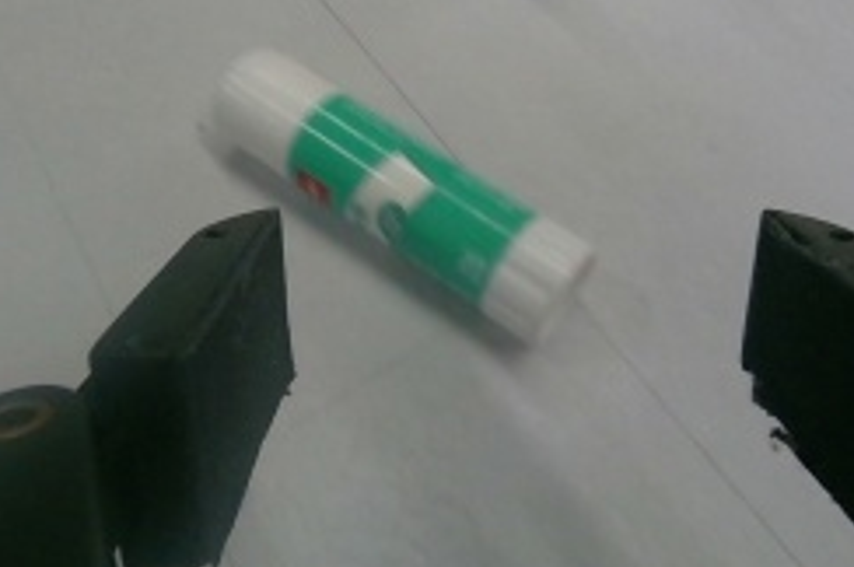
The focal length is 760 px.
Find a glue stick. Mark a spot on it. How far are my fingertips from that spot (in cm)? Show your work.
Where the fingertips would meet: at (510, 264), depth ≈ 11.2 cm
Glue stick: at (498, 253), depth ≈ 15.8 cm
Forward = object depth - fingertip depth = 15.8 - 11.2 = 4.6 cm
Right of the fingertips ≈ 0.1 cm
Down from the fingertips ≈ 0.1 cm
Total distance = sqrt(forward^2 + right^2 + down^2) = sqrt(4.6^2 + 0.1^2 + 0.1^2) = 4.6 cm
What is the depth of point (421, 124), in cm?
20.7
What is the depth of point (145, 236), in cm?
18.5
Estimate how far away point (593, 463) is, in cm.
16.0
